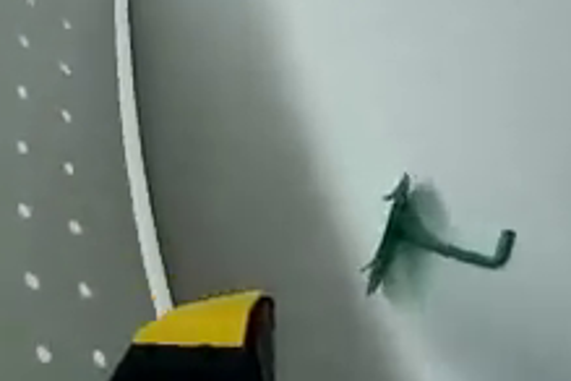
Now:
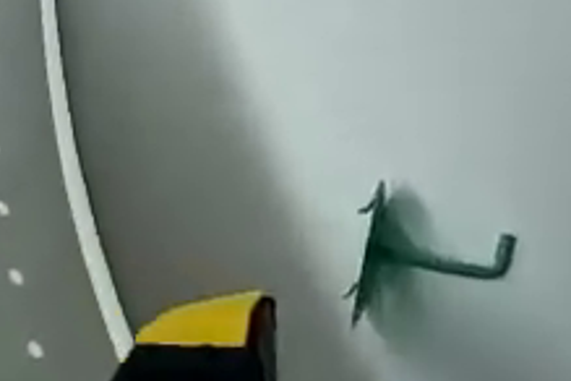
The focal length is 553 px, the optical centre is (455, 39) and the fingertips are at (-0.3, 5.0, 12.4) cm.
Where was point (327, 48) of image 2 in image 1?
[371, 57]
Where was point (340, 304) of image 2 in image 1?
[360, 281]
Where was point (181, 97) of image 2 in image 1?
[247, 117]
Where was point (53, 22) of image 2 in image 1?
[125, 26]
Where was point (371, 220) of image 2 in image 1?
[392, 207]
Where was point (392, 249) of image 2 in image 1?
[408, 234]
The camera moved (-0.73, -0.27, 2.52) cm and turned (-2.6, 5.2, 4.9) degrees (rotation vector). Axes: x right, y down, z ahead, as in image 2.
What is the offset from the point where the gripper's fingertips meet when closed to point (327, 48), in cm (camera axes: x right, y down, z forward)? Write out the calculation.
In image 1: (371, 57)
Lens distortion: small
With the camera's turn undone = (371, 57) rotated by (2.6, -5.2, -4.9) degrees = (320, 41)
Parallax in x = 320 − 327 = -7 px, too small to triangulate
Estimated depth ≈ 19.4 cm
Right of the camera = (x − centre x) × depth ÷ focal length = (327 − 455) × 19.4 ÷ 553 = -4.5 cm
Down from the camera = (y − centre y) × depth ÷ focal length = (48 − 39) × 19.4 ÷ 553 = 0.3 cm
Offset = (right, down, depth) − fingertips = (-4.5, 0.3, 19.4) − (-0.3, 5.0, 12.4) = (-4.2, -4.7, 7.0) cm
If I closed now, would that point be between the fingertips? no
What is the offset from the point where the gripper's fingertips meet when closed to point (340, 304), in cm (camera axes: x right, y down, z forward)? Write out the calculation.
In image 1: (360, 281)
Lens distortion: too large to triangulate
Estimated depth ≈ 15.7 cm
Right of the camera ≈ -3.6 cm
Down from the camera ≈ 8.3 cm
Offset = (right, down, depth) − fingertips = (-3.6, 8.3, 15.7) − (-0.3, 5.0, 12.4) = (-3.3, 3.3, 3.3) cm
If I closed now, would that point be between the fingertips? no
